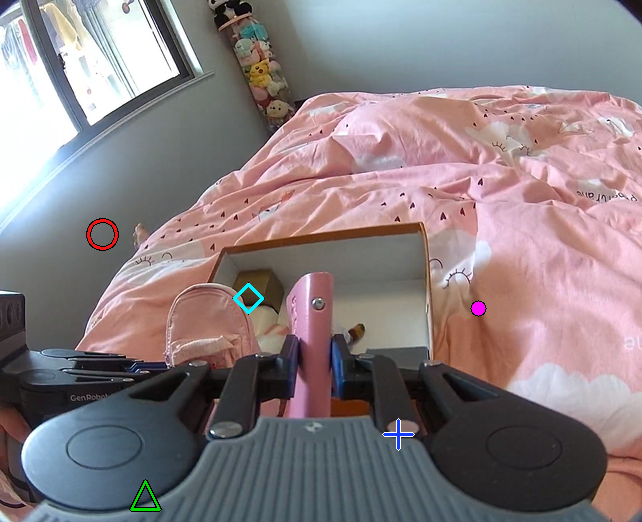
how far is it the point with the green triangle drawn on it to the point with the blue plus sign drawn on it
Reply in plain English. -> Roughly 49 millimeters in a straight line.
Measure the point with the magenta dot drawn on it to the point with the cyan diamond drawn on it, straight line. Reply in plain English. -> I'd say 330 millimeters.
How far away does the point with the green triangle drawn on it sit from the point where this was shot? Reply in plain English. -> 33 millimeters or so.
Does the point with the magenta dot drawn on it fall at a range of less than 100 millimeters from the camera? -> no
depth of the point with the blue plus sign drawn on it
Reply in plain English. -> 52 millimeters from the camera.
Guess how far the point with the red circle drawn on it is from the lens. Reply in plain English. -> I'd estimate 1181 millimeters.
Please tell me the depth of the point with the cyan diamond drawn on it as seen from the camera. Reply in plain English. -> The camera is 457 millimeters from the point with the cyan diamond drawn on it.
